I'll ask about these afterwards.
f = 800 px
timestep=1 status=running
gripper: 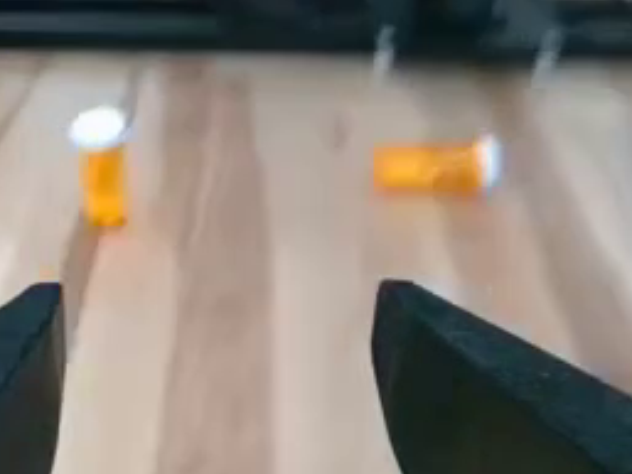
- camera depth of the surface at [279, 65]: 556 mm
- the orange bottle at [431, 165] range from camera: 458 mm
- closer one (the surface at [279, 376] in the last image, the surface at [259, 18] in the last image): The surface at [279, 376] in the last image
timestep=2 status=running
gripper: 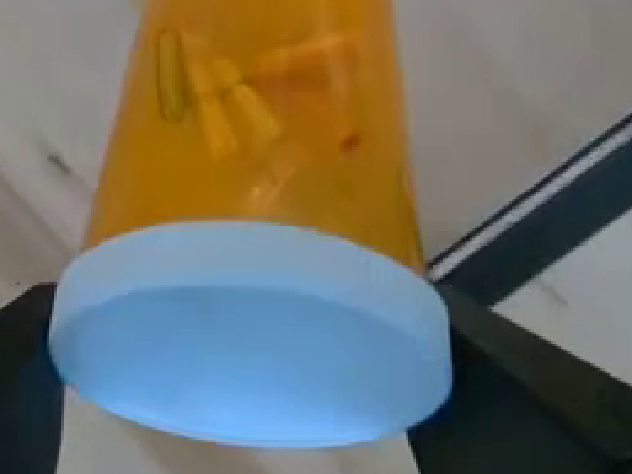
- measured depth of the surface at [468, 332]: 94 mm
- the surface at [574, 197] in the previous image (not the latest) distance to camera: 471 mm
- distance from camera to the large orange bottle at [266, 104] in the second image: 90 mm
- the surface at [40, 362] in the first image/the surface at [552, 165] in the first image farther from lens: The surface at [552, 165] in the first image
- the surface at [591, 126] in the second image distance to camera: 340 mm
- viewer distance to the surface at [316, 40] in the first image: 563 mm
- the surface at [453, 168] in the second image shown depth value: 341 mm
